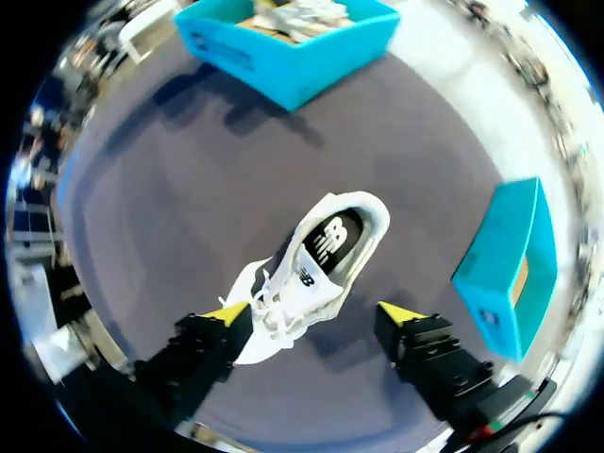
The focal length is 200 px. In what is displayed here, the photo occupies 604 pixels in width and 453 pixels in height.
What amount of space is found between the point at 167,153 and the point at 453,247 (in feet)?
1.817

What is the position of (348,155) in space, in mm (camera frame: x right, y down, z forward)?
(52, -120, 291)

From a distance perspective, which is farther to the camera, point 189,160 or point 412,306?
point 412,306

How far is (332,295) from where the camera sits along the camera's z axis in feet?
0.563

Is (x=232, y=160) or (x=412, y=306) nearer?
(x=232, y=160)

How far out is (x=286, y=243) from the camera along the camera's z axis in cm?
28.0

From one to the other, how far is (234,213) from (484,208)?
50.3 centimetres

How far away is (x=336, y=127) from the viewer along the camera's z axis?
0.290 metres

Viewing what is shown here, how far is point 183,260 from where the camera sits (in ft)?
0.859

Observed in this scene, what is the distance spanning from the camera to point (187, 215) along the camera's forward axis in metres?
0.264

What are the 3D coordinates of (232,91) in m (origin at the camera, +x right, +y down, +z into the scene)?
(-0.151, -0.257, 0.272)

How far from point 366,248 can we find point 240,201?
7.42 inches

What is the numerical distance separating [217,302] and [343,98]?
39.9 centimetres

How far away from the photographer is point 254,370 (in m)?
0.269

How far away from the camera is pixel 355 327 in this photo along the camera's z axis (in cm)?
29.0

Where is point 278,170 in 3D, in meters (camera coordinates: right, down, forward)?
(-0.054, -0.091, 0.280)

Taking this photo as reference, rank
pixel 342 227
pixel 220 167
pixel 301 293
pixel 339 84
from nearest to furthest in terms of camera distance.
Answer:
pixel 301 293 → pixel 342 227 → pixel 220 167 → pixel 339 84

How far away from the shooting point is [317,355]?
11.11 inches

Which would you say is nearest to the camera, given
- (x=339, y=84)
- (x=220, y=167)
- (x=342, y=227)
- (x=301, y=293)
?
(x=301, y=293)

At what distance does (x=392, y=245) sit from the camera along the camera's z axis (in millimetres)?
297

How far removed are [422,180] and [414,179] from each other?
1.7cm

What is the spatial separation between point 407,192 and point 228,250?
11.66 inches
